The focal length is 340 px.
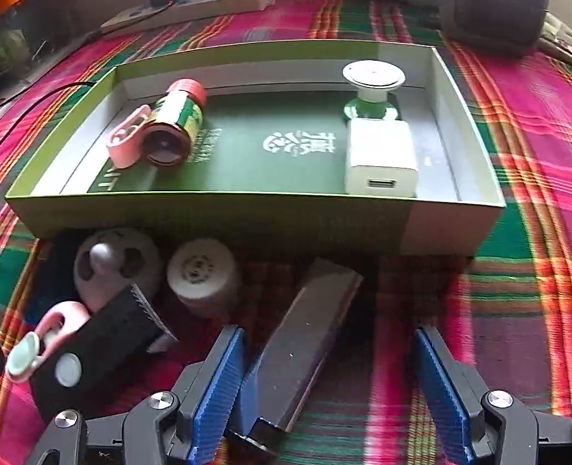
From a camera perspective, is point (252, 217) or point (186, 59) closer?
point (252, 217)

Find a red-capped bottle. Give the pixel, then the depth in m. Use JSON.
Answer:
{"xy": [176, 123], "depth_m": 0.167}

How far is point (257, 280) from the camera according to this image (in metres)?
0.142

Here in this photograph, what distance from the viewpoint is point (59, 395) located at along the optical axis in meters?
0.097

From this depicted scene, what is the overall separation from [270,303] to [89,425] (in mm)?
84

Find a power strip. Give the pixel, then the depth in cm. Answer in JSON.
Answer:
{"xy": [195, 3], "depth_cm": 37.6}

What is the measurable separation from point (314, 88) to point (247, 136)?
66mm

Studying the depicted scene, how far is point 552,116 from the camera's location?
203mm

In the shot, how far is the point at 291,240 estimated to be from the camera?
138mm

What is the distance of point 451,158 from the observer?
0.167 metres

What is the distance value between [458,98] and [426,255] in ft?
0.286

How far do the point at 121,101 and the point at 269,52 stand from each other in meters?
0.128

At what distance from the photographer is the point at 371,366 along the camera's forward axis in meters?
0.115

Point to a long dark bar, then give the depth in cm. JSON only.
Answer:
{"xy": [298, 352], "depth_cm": 11.1}

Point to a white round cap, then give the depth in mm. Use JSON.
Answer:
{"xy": [204, 276], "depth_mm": 123}

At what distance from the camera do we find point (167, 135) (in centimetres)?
17.1

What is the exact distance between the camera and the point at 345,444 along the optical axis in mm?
99

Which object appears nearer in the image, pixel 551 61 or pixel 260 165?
pixel 260 165

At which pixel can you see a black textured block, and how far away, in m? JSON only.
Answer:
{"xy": [101, 357], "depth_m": 0.102}

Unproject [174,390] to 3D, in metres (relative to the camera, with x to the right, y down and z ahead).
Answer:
(-0.031, 0.042, 0.082)

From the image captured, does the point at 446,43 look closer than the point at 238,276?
No

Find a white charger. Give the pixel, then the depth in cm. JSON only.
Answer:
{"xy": [379, 156], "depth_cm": 14.8}

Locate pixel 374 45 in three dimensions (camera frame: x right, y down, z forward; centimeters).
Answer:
(5.5, -12.6, 20.0)
